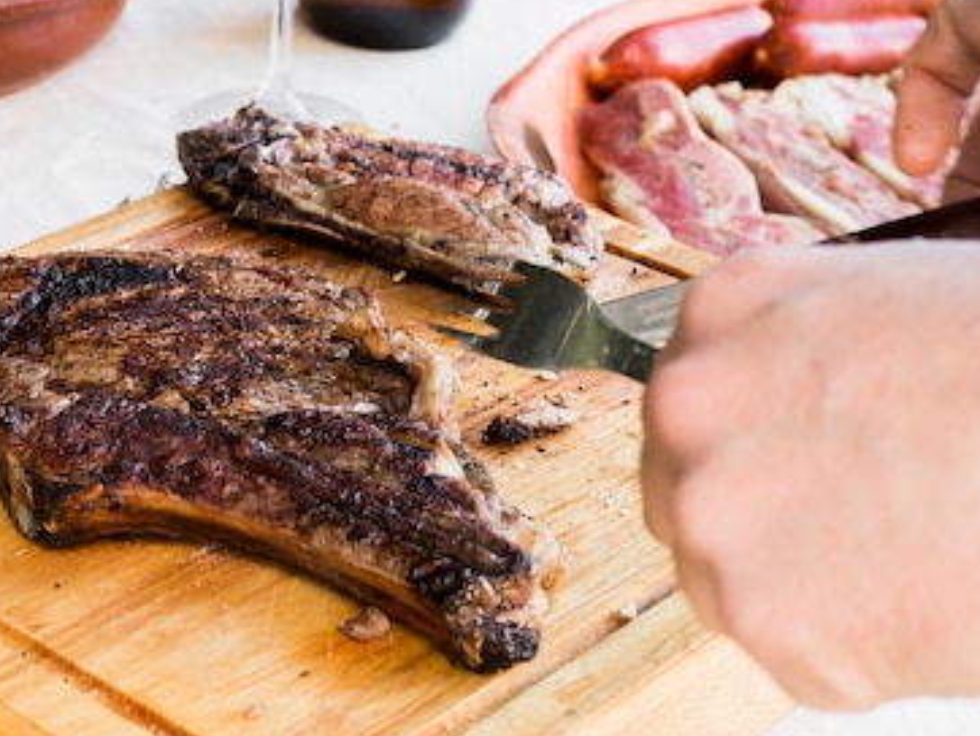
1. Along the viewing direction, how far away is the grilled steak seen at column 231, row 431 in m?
Maybe 1.01 m.
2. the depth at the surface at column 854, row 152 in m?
Roughly 1.42 m.
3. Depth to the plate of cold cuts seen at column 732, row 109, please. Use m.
1.42 m, roughly.
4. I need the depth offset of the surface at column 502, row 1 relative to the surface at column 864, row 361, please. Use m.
Looks like 0.78 m.
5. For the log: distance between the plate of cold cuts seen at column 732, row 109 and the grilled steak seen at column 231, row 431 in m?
My estimate is 0.49 m.
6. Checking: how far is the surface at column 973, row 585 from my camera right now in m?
Its depth is about 0.80 m.
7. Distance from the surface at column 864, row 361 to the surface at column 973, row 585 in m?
Roughly 0.07 m in a straight line.
